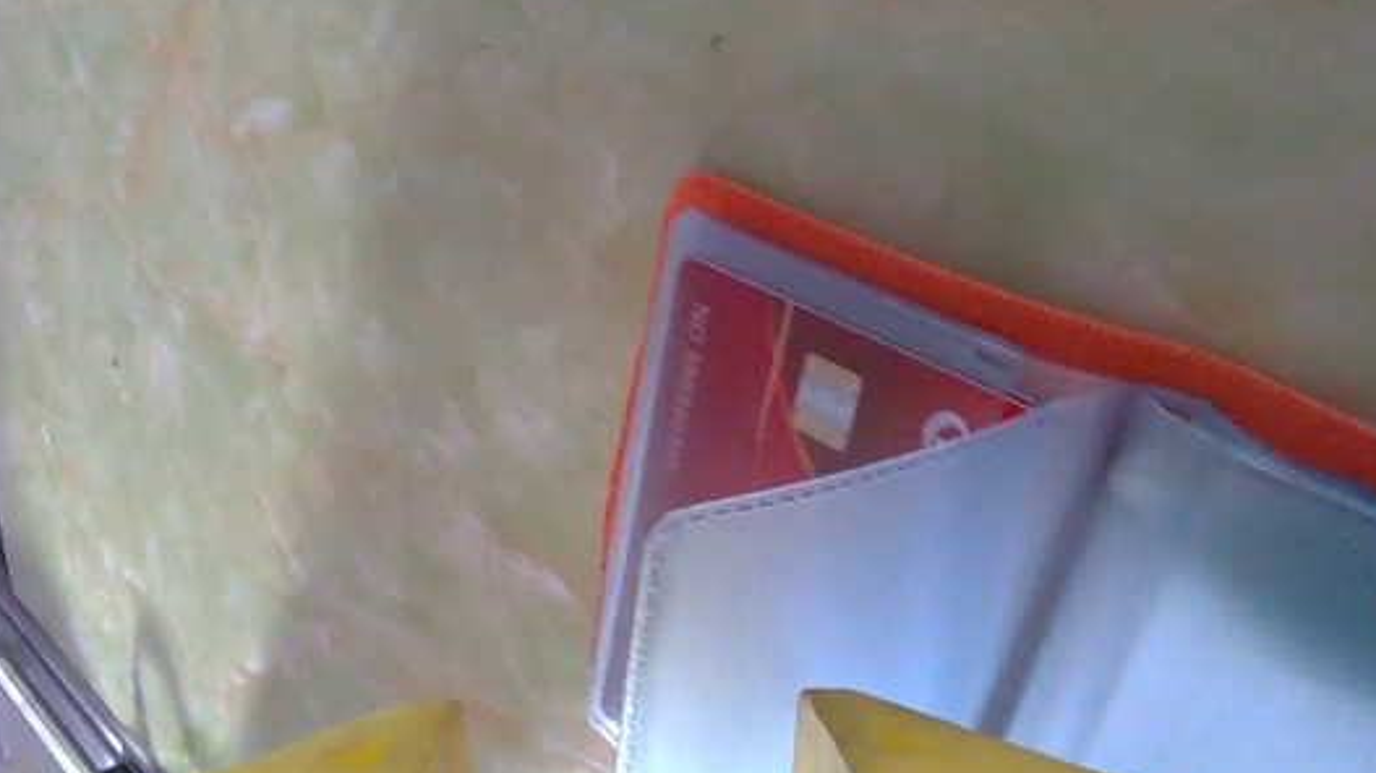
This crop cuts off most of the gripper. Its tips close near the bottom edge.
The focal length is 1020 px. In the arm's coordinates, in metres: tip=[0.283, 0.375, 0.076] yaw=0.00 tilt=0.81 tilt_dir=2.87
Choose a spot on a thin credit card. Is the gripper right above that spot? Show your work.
Thin credit card: at (776, 395)
Where the gripper would land: (715, 691)
Error right in the picture ≈ -0.020 m, ignoring height (the point only appears right of the landing spot because of the viewpoint)
Error up in the picture ≈ 0.019 m
Picture right, in the arm's axes = (cos(yaw), sin(yaw)) = (cos(0.00), sin(0.00)) = (1.000, 0.000)
Picture up, in the arm's axes = (-sin(yaw), cos(yaw)) = (0.000, 1.000)
Move = error right × picture right + error up × picture up = -0.020 × (1.000, 0.000) + 0.019 × (0.000, 1.000) = (-0.020, 0.019) m
Target = tip + move = (0.283, 0.375) + (-0.020, 0.019) = (0.263, 0.394) m
Distance to move = √((-0.020)² + 0.019²) = 0.028 m
Lined up (within 0.02 m)? 0.028 ≥ 0.02, so no
